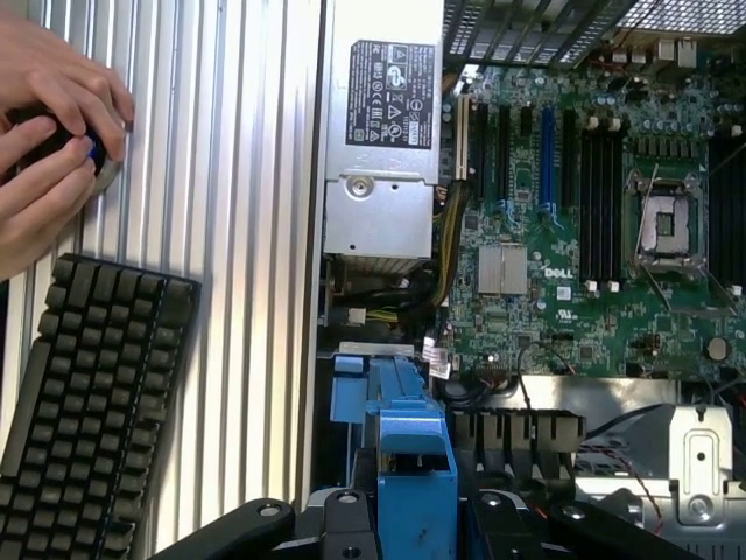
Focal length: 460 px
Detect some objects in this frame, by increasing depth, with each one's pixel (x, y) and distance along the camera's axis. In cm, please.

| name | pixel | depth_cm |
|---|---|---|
| black keyboard | [105, 361] | 38.0 |
| green motherboard | [585, 225] | 41.5 |

